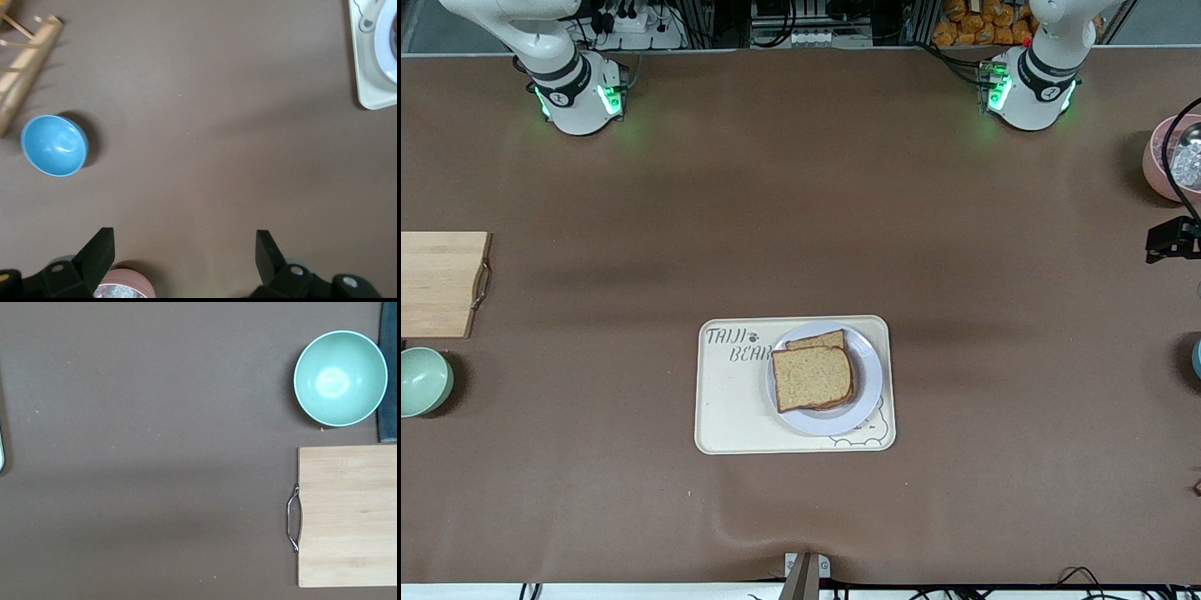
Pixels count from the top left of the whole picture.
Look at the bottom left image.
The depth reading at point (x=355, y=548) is 58.4 cm.
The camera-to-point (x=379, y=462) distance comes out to 56.8 cm.
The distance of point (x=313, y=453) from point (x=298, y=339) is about 17.7 cm.
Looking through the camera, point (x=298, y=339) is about 57.4 cm away.
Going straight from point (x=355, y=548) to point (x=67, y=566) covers 49.1 cm.
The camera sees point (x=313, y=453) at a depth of 57.9 cm.
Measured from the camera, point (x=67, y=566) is 65.2 cm away.
